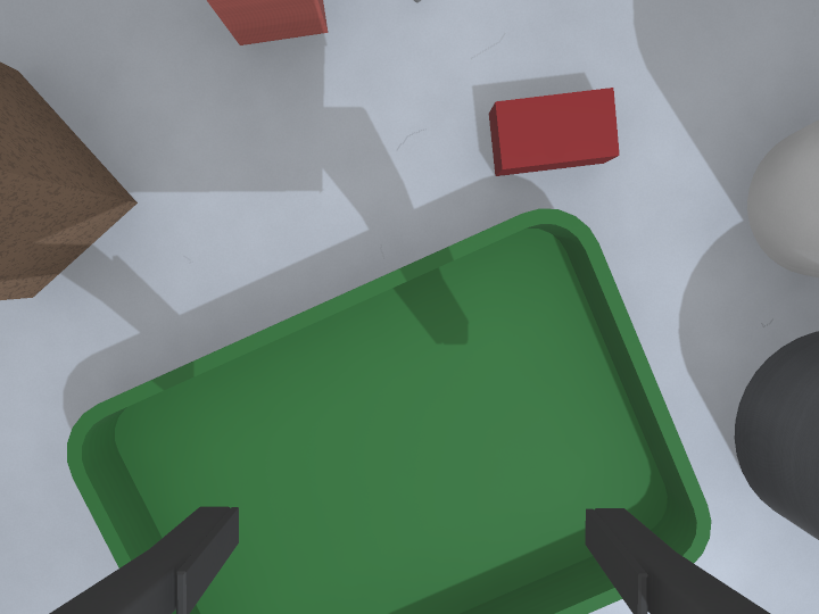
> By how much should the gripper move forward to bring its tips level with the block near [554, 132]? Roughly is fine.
Something like 6 centimeters.
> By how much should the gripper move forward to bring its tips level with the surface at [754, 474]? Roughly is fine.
Something like 8 centimeters.
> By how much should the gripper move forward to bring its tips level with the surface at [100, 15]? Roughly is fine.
Something like 7 centimeters.
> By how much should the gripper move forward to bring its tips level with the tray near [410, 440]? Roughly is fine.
Something like 8 centimeters.
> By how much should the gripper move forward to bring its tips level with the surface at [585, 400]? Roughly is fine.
Something like 8 centimeters.
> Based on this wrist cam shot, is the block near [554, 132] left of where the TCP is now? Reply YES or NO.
NO.
